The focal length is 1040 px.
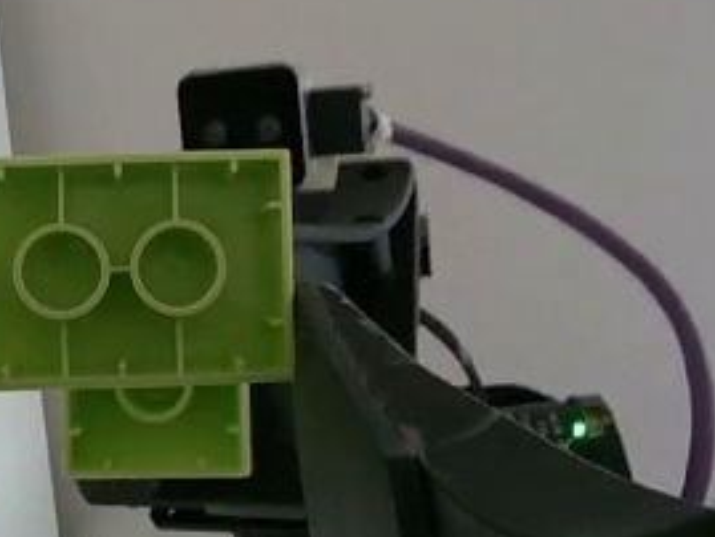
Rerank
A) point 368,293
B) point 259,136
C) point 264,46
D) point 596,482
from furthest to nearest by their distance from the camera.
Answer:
point 264,46, point 259,136, point 368,293, point 596,482

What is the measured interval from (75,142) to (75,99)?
0.104 feet

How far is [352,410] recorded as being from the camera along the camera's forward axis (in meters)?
0.108

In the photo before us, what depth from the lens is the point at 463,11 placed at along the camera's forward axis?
74.5 centimetres

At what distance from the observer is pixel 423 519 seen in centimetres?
8.5

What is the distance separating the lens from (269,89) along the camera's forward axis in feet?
1.078

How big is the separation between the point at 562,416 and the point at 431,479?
0.826 ft

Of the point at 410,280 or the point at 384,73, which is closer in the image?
the point at 410,280

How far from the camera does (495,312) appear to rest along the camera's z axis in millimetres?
769

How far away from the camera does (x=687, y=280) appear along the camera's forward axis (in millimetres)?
767

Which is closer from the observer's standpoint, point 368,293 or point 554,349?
point 368,293

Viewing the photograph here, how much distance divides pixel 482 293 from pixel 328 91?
449 millimetres

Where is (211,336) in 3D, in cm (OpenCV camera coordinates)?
(-2.1, 1.0, 14.9)

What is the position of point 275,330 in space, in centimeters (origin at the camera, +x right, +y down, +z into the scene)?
(-1.2, 0.9, 15.1)

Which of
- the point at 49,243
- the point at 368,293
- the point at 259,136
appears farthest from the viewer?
the point at 259,136

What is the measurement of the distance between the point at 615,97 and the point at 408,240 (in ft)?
1.669

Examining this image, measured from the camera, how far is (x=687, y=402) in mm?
776

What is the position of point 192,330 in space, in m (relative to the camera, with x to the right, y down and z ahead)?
(-0.024, 0.009, 0.148)

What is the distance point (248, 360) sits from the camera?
150mm

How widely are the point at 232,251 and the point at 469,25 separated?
2.059 ft

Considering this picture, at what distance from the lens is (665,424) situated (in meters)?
0.777

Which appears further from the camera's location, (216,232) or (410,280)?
(410,280)
